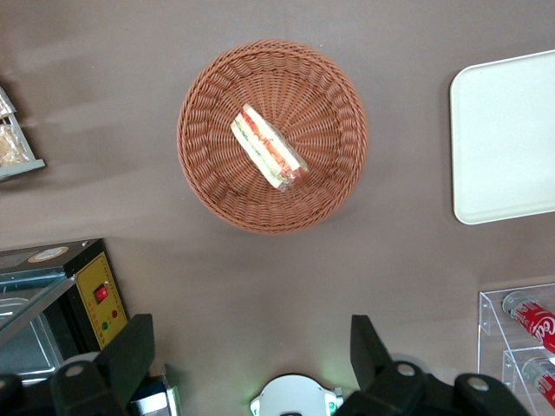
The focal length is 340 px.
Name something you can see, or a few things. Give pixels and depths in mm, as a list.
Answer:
- sandwich (267, 148): 474 mm
- basket (209, 172): 562 mm

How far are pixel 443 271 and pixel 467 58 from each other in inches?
14.62

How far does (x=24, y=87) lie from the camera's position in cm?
55.0

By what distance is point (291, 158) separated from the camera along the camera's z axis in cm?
45.9

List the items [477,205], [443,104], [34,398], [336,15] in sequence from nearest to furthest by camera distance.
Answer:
[34,398]
[336,15]
[443,104]
[477,205]

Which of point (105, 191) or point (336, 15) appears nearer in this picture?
point (336, 15)

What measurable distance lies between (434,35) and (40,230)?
30.02 inches

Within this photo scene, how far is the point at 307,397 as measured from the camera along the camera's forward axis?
0.661 m

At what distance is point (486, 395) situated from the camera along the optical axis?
3.57 inches

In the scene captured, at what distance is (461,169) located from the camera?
22.60 inches

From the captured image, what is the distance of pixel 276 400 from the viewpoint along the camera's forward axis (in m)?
0.663

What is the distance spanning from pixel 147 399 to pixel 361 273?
483 millimetres

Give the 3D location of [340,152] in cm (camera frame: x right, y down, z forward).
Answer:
(9.9, -9.9, 55.0)

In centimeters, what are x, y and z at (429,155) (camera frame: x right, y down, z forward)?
(25.4, -9.7, 56.8)

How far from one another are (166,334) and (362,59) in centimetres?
63.7

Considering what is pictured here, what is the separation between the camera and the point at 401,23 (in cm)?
50.8

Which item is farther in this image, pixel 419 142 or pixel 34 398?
pixel 419 142

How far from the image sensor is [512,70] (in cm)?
52.3
